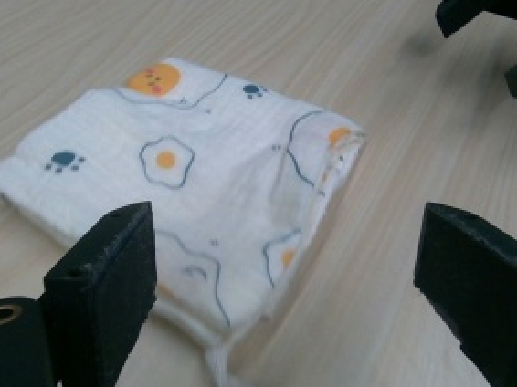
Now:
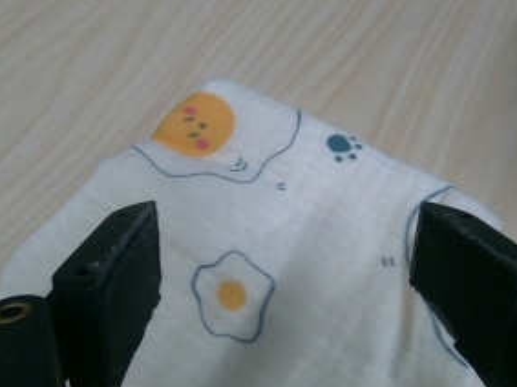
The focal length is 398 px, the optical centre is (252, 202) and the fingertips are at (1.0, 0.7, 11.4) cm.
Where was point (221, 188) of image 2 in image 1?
[167, 110]
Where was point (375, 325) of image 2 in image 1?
[259, 174]
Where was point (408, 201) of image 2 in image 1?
[294, 117]
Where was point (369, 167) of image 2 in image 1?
[271, 100]
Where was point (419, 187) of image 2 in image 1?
[302, 109]
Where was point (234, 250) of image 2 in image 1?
[170, 136]
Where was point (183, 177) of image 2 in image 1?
[142, 103]
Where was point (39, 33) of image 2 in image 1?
[54, 41]
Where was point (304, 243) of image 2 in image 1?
[220, 137]
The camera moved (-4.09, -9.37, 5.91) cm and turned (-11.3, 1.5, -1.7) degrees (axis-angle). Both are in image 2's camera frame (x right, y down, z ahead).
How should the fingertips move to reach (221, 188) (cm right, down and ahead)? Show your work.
In image 1: (167, 110)
Lens distortion: small
With the camera's turn undone = (167, 110) rotated by (11.3, -1.5, 1.7) degrees = (154, 18)
Shift in y = 18 - 188 = -170 px
Pixels from centre = 18 - 202 = -184 px
Depth = (focal length · move down - pixels from centre · move ahead) / shift = (398 · (-9.37) - (-184) · 5.91) / (-170) = (-3729.26 - (-1087.44)) / (-170) = -2641.82 / (-170) = 15.5 cm
Right of the camera = (x - centre x) · depth / focal length = (221 - 252) · 15.5 / 398 = -1.2 cm
Down from the camera = (y - centre y) · depth / focal length = (188 - 202) · 15.5 / 398 = -0.5 cm
From the fingertips = (right, down, depth) - fingertips = (-1.2, -0.5, 15.5) - (1.0, 0.7, 11.4) = (-2.2, -1.2, 4.1) cm
Would the fingertips close on that exact spot? no
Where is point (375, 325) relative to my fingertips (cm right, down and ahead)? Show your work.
In image 1: (259, 174)
Lens distortion: small
With the camera's turn undone = (259, 174) rotated by (11.3, -1.5, 1.7) degrees = (251, 93)
Shift in y = 93 - 325 = -232 px
Pixels from centre = 93 - 202 = -109 px
Depth = (focal length · move down - pixels from centre · move ahead) / shift = (398 · (-9.37) - (-109) · 5.91) / (-232) = (-3729.26 - (-644.19)) / (-232) = -3085.07 / (-232) = 13.3 cm
Right of the camera = (x - centre x) · depth / focal length = (375 - 252) · 13.3 / 398 = 4.1 cm
Down from the camera = (y - centre y) · depth / focal length = (325 - 202) · 13.3 / 398 = 4.1 cm
From the fingertips = (right, down, depth) - fingertips = (4.1, 4.1, 13.3) - (1.0, 0.7, 11.4) = (3.1, 3.4, 1.9) cm
Would the fingertips close on that exact spot? no
